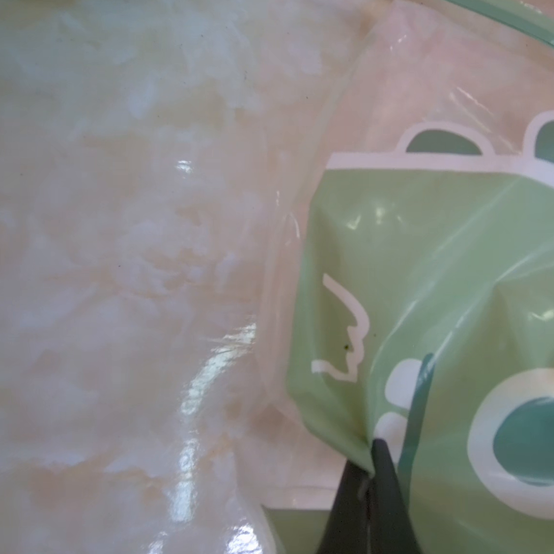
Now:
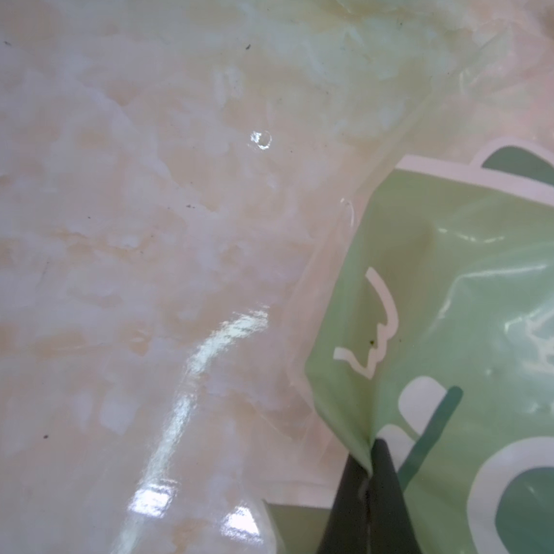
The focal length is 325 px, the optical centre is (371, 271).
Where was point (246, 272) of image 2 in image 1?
[0, 328]
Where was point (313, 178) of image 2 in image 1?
[61, 200]
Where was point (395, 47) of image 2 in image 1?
[129, 27]
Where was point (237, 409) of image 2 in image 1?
[30, 480]
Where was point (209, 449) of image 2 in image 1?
[4, 535]
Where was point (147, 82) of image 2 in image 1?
out of view
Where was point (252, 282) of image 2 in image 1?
[11, 337]
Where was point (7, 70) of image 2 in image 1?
out of view
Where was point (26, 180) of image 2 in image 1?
out of view
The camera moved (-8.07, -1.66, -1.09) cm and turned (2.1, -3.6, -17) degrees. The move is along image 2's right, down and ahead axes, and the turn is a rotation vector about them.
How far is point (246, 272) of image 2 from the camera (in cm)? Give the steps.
Same point in image 1: (0, 328)
Lens distortion: small
Without the rotation = (0, 328) rotated by (-2.1, 3.6, 17) degrees = (41, 235)
Disparity in x = 41 - 246 = -205 px
Pixels from centre = 41 - 371 = -330 px
Depth = (focal length × move right - pixels from centre × move ahead) / disparity = (325 × (-8.07) - (-330) × (-1.09)) / (-205) = (-2622.75 - 359.7) / (-205) = -2982.45 / (-205) = 14.5 cm
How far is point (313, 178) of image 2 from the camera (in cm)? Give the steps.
Same point in image 1: (61, 200)
Lens distortion: small
Without the rotation = (61, 200) rotated by (-2.1, 3.6, 17) degrees = (131, 137)
Disparity in x = 131 - 313 = -182 px
Pixels from centre = 131 - 371 = -240 px
Depth = (focal length × move right - pixels from centre × move ahead) / disparity = (325 × (-8.07) - (-240) × (-1.09)) / (-182) = (-2622.75 - 261.6) / (-182) = -2884.35 / (-182) = 15.8 cm
